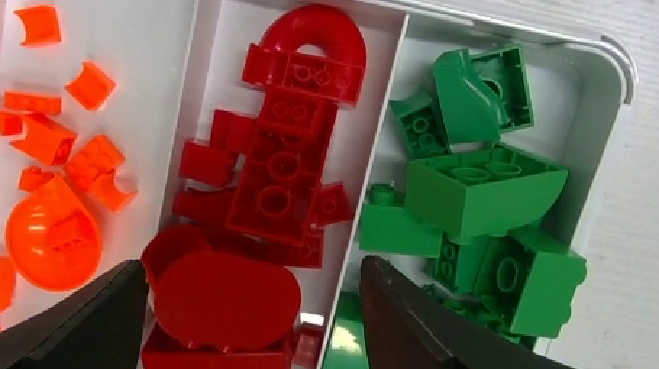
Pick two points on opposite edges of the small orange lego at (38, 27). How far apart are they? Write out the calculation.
Real size ≈ 1.7 cm
Endpoints: (34, 5), (42, 44)
Size in the image = sqrt((42 - 34)^2 + (44 - 5)^2) = 40 px
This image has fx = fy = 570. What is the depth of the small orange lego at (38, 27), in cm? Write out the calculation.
Distance from the camera = focal length * real size / size in the image = 570 * 1.7 / 40 = 24.2 cm
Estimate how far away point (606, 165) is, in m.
0.201
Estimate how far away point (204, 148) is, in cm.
24.7
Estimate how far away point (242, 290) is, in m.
0.227
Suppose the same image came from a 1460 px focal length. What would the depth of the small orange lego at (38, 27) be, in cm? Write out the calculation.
Distance from the camera = focal length * real size / size in the image = 1460 * 1.7 / 40 = 62.0 cm
